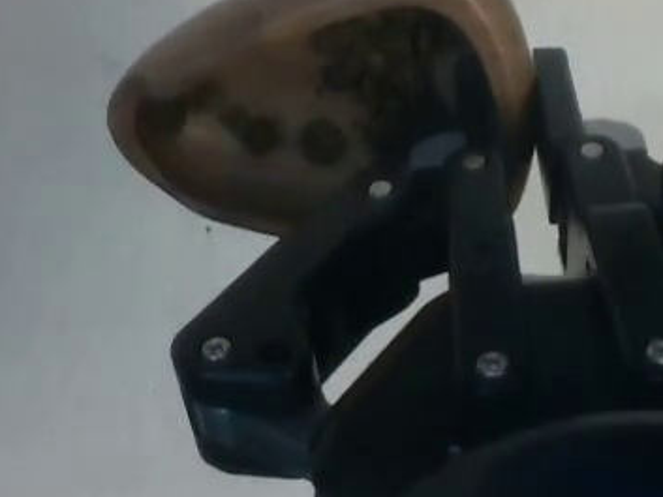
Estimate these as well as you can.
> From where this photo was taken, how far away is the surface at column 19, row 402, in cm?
51.8 centimeters
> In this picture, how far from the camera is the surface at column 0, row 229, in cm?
45.8 centimeters
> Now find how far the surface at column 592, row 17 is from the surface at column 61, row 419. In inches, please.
11.6 inches
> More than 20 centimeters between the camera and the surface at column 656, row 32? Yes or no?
yes
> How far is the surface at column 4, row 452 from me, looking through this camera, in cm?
53.5 centimeters
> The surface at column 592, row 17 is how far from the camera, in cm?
46.1 centimeters
